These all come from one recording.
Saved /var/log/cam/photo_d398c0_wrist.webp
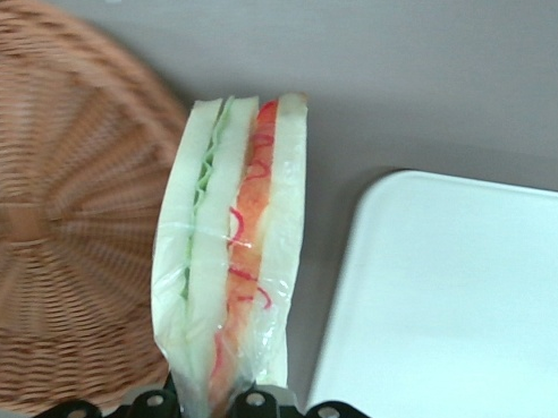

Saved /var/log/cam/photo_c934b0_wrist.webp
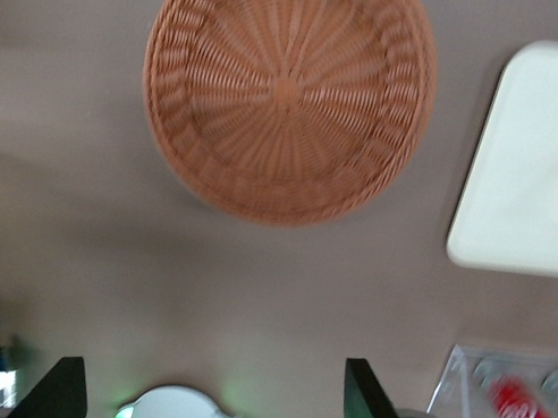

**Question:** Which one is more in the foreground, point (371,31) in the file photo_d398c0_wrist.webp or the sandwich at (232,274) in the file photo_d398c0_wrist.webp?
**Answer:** sandwich at (232,274) in the file photo_d398c0_wrist.webp

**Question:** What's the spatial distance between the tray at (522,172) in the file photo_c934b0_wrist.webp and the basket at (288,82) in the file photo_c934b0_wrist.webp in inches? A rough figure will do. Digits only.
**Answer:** 12

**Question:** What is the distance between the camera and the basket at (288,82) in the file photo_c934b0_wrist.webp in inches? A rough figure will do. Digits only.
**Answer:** 19

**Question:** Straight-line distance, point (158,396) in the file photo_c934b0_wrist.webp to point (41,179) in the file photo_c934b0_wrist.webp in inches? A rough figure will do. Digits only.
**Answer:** 14

